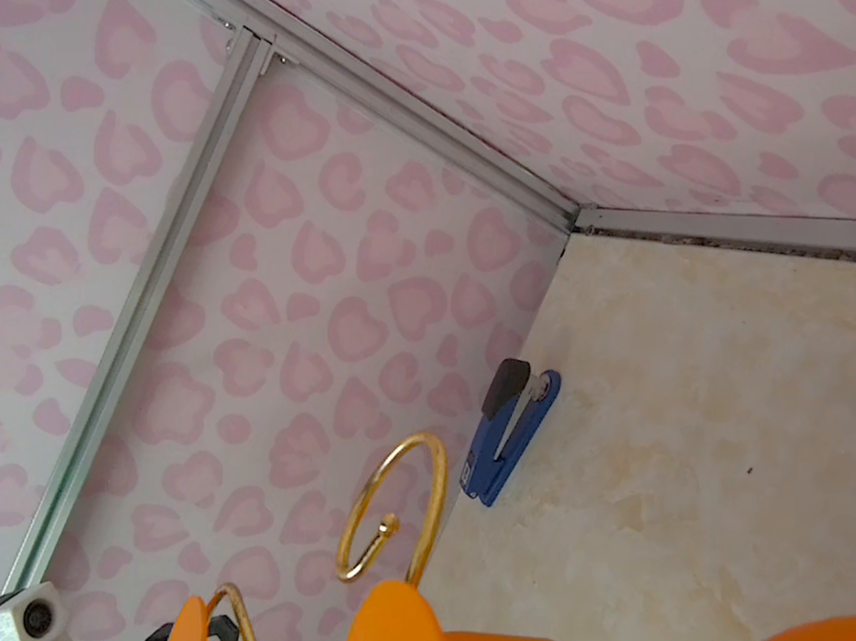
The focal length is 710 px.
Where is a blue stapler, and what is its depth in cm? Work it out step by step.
Pixel: (524, 394)
Opposite edges: (466, 494), (531, 374)
Size in the image = sqrt((531 - 466)^2 + (494 - 374)^2) = 136 px
True size: about 13.8 cm
Distance from the camera = focal length * true size / size in the image = 710 * 13.8 / 136 = 72.0 cm
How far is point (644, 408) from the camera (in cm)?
60.6
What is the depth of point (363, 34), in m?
0.66
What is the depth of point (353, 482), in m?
0.86
